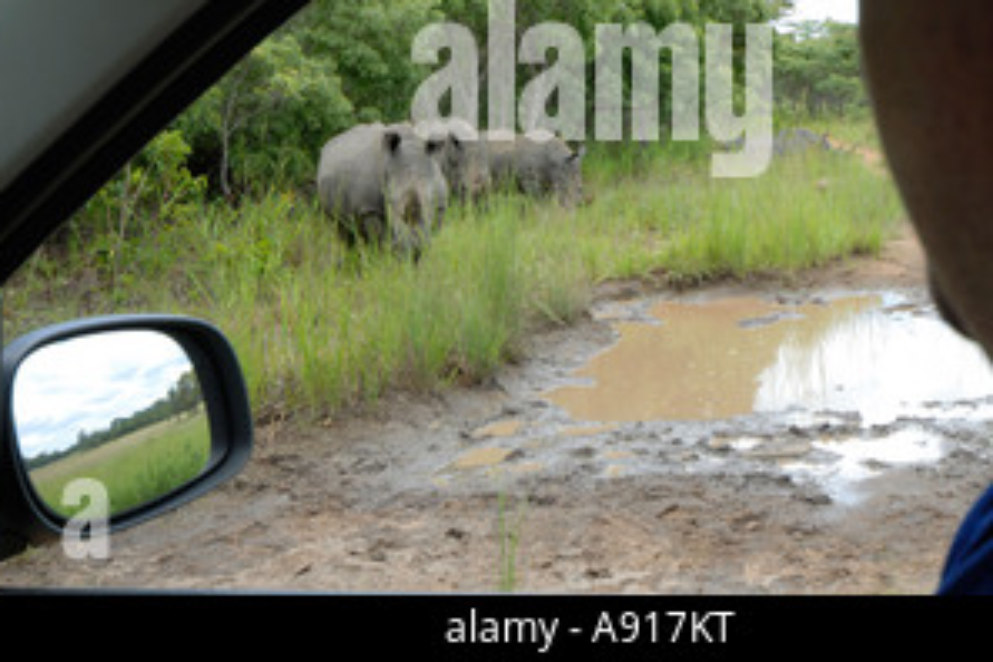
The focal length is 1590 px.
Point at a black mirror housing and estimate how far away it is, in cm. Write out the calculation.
Position in the image: (101, 429)
Edge pixels: (1, 466), (239, 366)
Apparent size = sqrt((239 - 1)**2 + (466 - 366)**2) = 258 px
True size ~ 19.0 cm
Distance = focal length * true size / apparent size = 1590 * 19.0 / 258 = 117.1 cm
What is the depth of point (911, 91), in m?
0.66
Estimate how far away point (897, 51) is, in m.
0.66
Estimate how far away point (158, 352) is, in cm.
117.2
